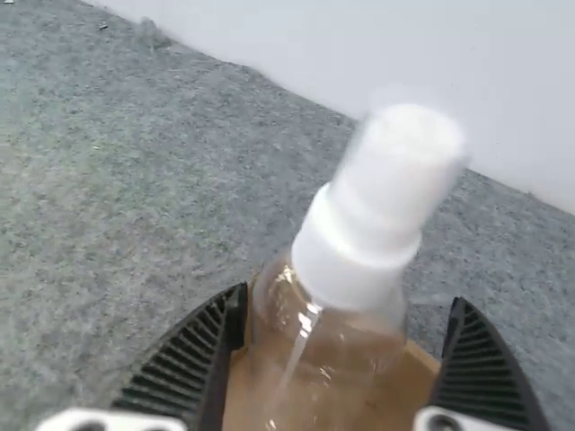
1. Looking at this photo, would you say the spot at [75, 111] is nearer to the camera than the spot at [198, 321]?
No.
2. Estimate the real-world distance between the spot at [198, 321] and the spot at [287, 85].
30.4 centimeters.
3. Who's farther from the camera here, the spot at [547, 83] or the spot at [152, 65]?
The spot at [152, 65].
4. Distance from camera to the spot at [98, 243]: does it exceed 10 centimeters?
Yes.
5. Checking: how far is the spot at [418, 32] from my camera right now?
29.4 centimeters.
